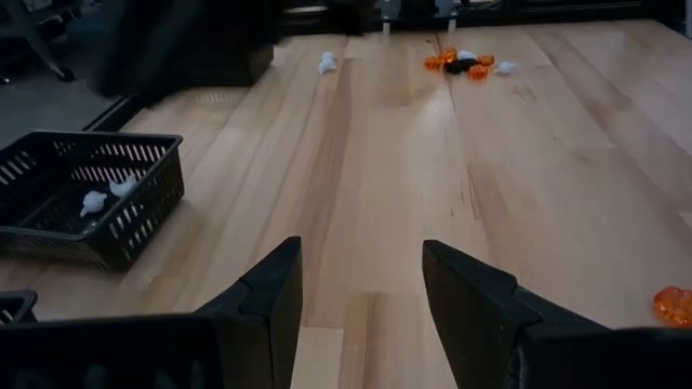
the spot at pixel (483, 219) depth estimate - 0.261 meters
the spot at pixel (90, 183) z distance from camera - 0.323 meters
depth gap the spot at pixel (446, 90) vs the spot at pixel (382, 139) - 0.067 meters
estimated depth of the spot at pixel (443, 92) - 0.414 meters
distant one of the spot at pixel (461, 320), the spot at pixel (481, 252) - the spot at pixel (481, 252)
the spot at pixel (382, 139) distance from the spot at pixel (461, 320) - 0.281 meters
